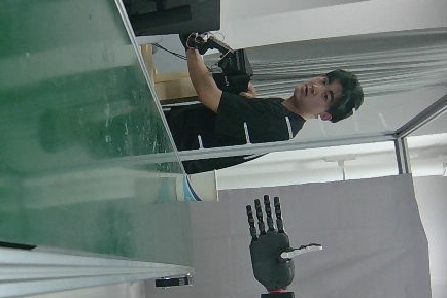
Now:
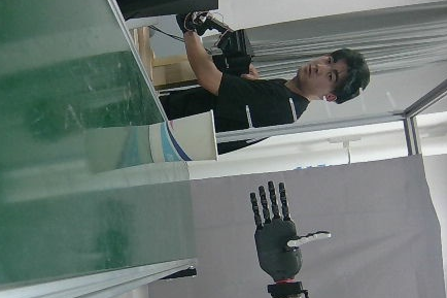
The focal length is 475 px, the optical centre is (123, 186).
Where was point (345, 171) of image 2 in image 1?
[338, 188]
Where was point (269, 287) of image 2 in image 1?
[262, 296]
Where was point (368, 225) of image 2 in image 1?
[359, 240]
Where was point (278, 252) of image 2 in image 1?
[272, 263]
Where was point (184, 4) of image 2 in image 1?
[188, 25]
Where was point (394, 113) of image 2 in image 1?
[386, 134]
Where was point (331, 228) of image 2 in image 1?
[323, 241]
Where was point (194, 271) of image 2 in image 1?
[191, 280]
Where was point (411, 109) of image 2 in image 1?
[402, 130]
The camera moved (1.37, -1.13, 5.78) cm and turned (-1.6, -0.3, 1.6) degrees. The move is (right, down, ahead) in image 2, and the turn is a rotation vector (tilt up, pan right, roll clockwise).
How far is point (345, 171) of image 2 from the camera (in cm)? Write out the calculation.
In image 1: (338, 188)
Lens distortion: small
Corrected for the turn = (338, 188) rotated by (1.6, 0.3, -1.6) degrees = (341, 169)
Parallax in x = 341 - 345 = -4 px, too small to triangulate
Estimated depth ~ 157.7 cm
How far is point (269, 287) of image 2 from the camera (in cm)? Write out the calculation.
In image 1: (262, 296)
Lens distortion: small
Corrected for the turn = (262, 296) rotated by (1.6, 0.3, -1.6) degrees = (267, 278)
Parallax in y = 278 - 287 = -9 px, too small to triangulate
Estimated depth ~ 124.8 cm
